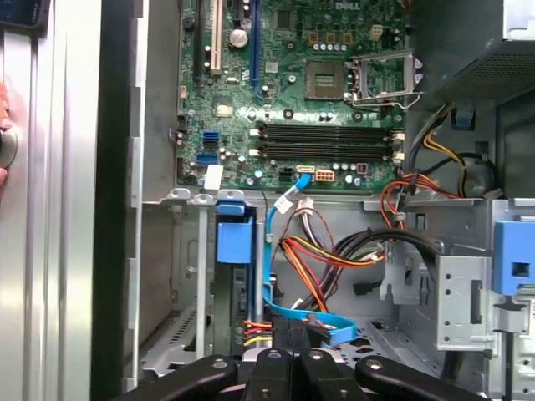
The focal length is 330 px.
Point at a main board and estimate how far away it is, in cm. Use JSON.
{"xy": [287, 83], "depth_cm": 36.2}
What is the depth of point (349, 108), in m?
0.36
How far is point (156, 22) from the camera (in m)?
0.30
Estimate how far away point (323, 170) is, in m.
0.36
